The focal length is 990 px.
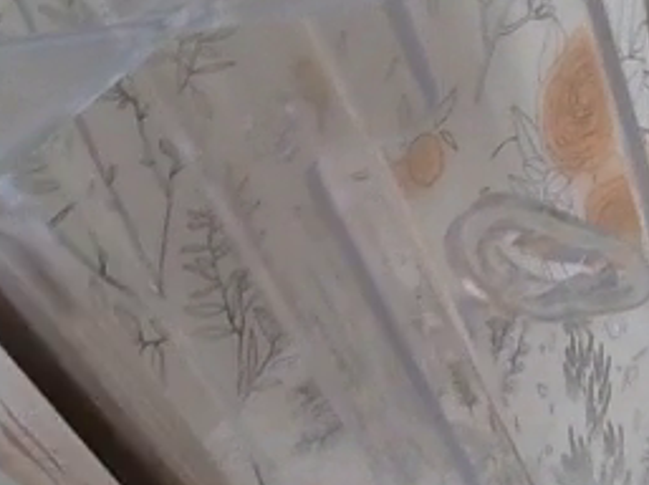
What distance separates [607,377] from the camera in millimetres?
307

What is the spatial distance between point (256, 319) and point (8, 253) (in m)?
0.057

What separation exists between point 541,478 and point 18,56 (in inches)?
7.89

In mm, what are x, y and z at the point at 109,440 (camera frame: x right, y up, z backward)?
(-39, -36, -178)

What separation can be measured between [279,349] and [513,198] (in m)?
0.085

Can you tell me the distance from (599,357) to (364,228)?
0.119 meters

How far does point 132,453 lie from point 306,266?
5.2cm

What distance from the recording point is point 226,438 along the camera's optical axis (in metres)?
0.198

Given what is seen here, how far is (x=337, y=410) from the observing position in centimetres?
22.0

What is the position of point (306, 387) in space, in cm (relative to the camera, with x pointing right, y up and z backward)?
(-0.4, -3.1, -21.2)

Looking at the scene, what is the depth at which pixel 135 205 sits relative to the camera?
0.569 feet

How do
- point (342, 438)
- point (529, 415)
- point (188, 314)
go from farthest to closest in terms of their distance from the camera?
point (529, 415), point (342, 438), point (188, 314)

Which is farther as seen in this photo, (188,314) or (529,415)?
(529,415)

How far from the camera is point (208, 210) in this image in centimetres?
18.5

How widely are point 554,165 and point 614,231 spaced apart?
42 mm

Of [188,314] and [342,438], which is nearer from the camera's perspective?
[188,314]

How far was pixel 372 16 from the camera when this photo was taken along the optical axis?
20.8cm

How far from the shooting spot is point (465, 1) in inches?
9.05

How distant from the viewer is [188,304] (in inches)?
7.30

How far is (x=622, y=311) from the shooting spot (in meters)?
0.307

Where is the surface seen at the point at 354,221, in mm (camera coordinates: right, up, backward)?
(6, 5, -214)

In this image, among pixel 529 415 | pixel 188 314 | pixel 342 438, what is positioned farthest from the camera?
pixel 529 415
